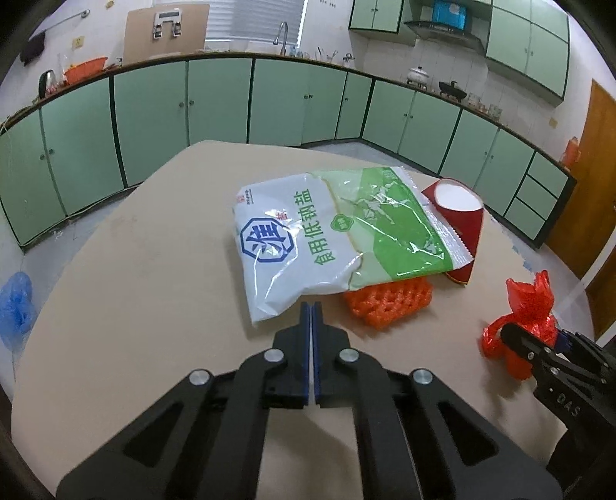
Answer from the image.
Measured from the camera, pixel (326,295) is 174 mm away.
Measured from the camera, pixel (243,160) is 337 mm away.
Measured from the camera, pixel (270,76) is 1236 mm away.
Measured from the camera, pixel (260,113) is 1385 mm away.
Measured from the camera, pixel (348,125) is 2068 mm away.
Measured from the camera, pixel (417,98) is 1661 mm away.
